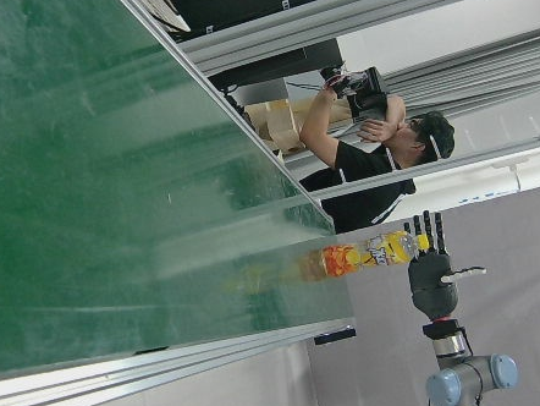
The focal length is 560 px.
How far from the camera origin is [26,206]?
226 millimetres

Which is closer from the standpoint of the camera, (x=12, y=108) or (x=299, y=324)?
(x=12, y=108)

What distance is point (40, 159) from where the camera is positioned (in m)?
0.24

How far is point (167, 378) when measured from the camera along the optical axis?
13.19 inches

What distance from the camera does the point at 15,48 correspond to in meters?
0.24

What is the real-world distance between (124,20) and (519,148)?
1637 mm

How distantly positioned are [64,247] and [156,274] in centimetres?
10.2

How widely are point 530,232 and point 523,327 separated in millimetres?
274

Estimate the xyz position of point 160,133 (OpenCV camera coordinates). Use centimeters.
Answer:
(-7.9, -5.0, 40.3)

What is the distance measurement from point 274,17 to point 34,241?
1.917 ft

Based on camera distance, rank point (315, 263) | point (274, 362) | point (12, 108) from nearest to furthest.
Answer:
point (12, 108) < point (315, 263) < point (274, 362)

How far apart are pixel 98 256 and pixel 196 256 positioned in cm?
14.7

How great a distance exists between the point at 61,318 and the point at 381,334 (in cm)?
162.7

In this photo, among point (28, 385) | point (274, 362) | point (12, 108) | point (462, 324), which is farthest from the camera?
point (462, 324)

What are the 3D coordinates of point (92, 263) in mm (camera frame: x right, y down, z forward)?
(-85, 29, 271)

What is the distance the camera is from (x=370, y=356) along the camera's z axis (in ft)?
5.79

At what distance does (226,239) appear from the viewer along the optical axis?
51.3 cm

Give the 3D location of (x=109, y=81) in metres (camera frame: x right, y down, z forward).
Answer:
(-0.097, -0.073, 0.334)

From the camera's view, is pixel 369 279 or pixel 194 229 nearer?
pixel 194 229

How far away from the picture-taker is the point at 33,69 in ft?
0.83

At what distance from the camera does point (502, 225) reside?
1.72 metres

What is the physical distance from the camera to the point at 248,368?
117.3 cm

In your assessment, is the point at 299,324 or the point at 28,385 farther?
the point at 299,324
